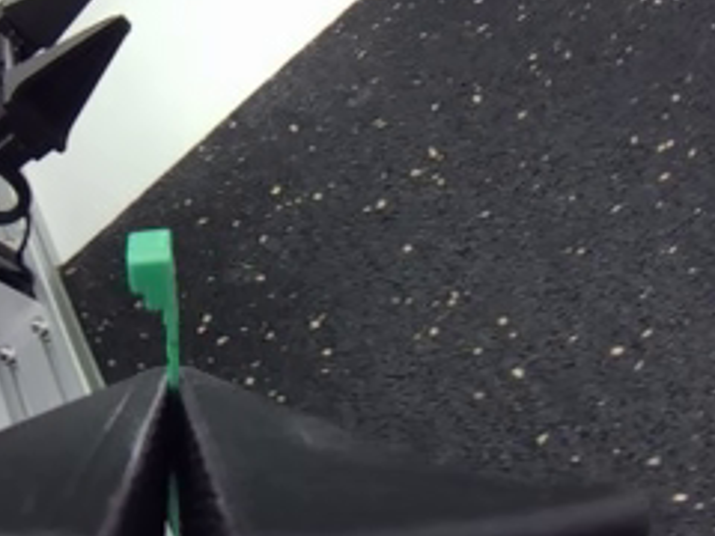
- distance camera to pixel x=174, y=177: 54 cm.
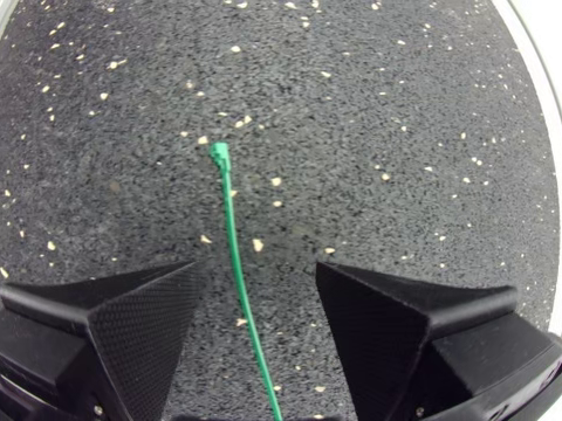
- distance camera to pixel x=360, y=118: 14 cm.
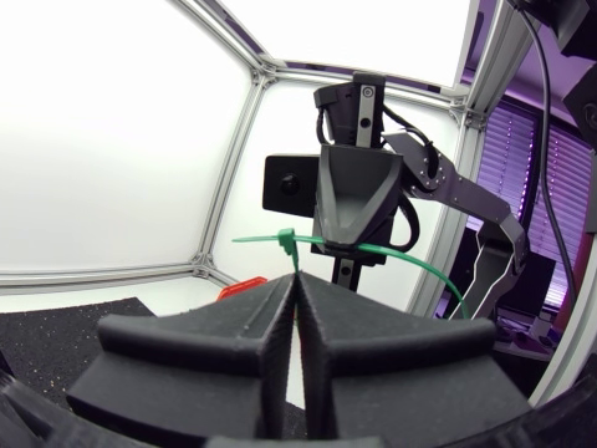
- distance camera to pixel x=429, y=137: 74 cm.
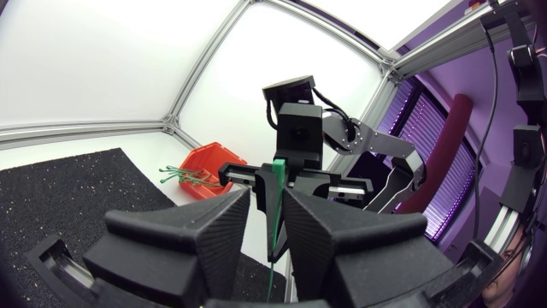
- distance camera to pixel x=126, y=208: 31 cm.
